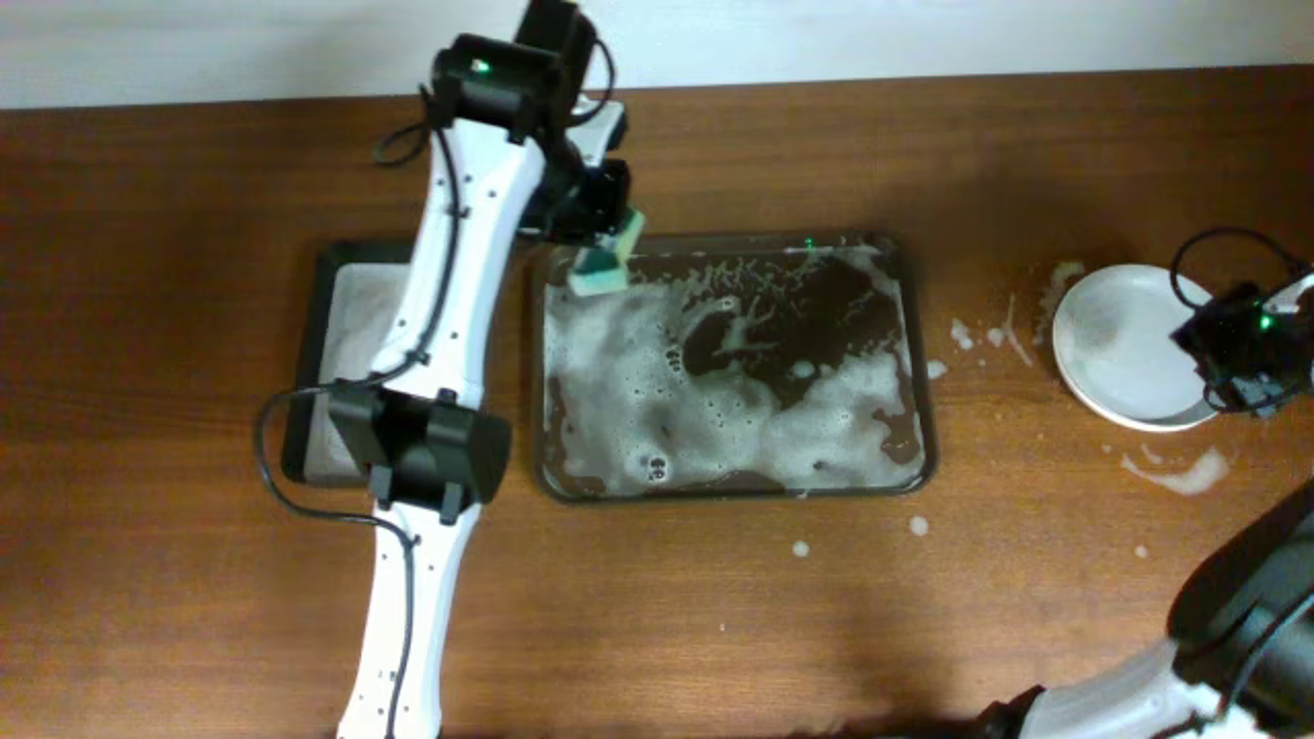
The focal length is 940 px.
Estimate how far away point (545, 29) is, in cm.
67.0
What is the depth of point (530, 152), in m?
0.601
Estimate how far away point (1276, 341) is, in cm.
70.4
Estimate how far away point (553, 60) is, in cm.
60.5
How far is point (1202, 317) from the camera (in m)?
0.766
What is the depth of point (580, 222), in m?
0.759
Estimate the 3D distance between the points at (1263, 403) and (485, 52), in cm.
67.2
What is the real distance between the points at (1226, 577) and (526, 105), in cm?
48.2
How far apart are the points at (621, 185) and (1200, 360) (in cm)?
50.5
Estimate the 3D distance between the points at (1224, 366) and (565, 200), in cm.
55.3
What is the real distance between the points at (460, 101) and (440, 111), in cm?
1.5
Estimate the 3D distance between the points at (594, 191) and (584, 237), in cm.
4.1
